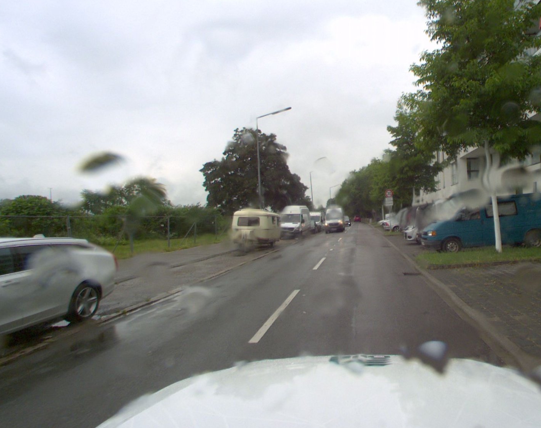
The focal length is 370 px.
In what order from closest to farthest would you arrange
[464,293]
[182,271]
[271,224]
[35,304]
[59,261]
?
[464,293]
[35,304]
[59,261]
[182,271]
[271,224]

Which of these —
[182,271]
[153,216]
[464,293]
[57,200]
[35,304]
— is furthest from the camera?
[153,216]

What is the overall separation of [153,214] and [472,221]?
3013cm

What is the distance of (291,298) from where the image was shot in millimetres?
7014

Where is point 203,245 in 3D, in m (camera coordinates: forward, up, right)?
(24.83, -1.95, -3.90)

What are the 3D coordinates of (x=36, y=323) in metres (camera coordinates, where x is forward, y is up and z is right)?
(6.41, -1.60, -3.31)

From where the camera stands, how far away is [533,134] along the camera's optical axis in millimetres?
8652

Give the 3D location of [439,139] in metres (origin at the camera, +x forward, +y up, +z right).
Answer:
(11.25, 2.43, 5.51)

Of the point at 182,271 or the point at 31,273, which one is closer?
the point at 31,273

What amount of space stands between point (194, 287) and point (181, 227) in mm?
30569

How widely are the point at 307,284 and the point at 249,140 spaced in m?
60.6

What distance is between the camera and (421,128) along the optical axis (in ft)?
40.7

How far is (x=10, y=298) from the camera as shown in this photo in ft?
19.5

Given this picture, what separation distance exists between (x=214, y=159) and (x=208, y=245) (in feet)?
140

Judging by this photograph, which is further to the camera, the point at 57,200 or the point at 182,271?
the point at 57,200

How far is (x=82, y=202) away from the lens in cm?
6696

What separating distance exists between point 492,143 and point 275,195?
5225 cm

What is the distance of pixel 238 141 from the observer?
68.5m

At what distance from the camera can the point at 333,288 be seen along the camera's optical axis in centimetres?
764

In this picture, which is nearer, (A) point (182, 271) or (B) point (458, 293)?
(B) point (458, 293)

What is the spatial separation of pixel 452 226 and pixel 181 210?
32.1m

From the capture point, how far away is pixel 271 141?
67416 millimetres

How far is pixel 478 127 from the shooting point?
30.0ft
